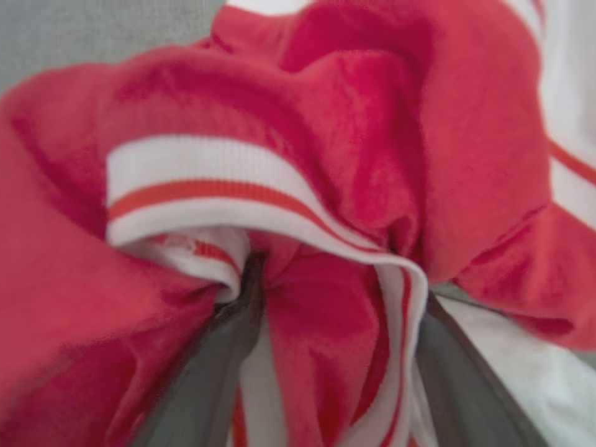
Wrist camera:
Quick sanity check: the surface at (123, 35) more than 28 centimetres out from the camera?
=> Nope.
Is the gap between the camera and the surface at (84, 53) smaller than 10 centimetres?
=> Nope.
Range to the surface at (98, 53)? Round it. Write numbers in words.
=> Sixteen centimetres.
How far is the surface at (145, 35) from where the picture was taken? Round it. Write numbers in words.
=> Sixteen centimetres.
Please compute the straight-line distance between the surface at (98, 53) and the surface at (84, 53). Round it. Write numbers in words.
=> One centimetre.
